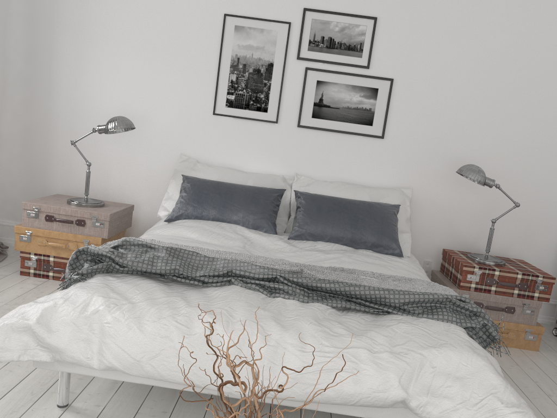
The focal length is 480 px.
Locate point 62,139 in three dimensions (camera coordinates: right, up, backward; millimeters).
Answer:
(-1847, 593, -4121)

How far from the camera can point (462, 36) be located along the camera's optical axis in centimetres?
385

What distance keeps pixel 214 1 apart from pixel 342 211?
2.00 m

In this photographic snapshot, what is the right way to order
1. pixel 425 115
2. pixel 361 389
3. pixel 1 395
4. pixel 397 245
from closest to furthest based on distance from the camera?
pixel 361 389 < pixel 1 395 < pixel 397 245 < pixel 425 115

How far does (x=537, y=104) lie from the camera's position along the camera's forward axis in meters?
3.90

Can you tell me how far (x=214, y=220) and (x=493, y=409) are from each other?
220 cm

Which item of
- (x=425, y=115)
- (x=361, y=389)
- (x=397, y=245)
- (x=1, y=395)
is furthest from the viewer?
(x=425, y=115)

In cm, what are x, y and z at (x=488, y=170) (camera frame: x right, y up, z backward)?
(173, 32, -399)

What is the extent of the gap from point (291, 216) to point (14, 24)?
9.18ft

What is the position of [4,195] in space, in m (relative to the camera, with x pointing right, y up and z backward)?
(-2.40, 0.12, -4.22)

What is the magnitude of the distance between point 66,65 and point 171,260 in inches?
101

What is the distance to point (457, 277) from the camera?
11.5ft

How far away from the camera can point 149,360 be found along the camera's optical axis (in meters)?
1.83

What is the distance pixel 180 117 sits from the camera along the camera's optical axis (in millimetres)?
4046

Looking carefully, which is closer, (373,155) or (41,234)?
(41,234)

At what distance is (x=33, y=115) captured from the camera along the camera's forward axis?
13.5ft

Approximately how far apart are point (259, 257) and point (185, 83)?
6.39 ft

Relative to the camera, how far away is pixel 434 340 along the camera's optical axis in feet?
6.54

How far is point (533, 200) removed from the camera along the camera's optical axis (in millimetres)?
4009

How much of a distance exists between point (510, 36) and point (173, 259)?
322 cm

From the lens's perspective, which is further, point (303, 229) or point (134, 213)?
point (134, 213)

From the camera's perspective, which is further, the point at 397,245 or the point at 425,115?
the point at 425,115

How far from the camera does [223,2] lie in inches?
154
